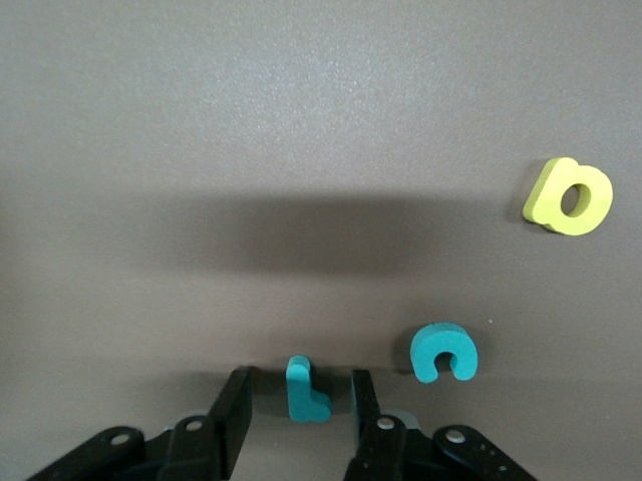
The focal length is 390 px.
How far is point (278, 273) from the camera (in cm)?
15.0
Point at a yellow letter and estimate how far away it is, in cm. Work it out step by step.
Pixel: (563, 172)
Endpoints: (536, 181), (605, 216)
Size in the image = √((605 - 536)² + (216 - 181)²) = 77 px
Physical size ≈ 2.7 cm
Depth = focal length · physical size / size in the image = 390 · 2.7 / 77 = 13.7 cm
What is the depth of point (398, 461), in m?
0.093
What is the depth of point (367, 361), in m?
0.156
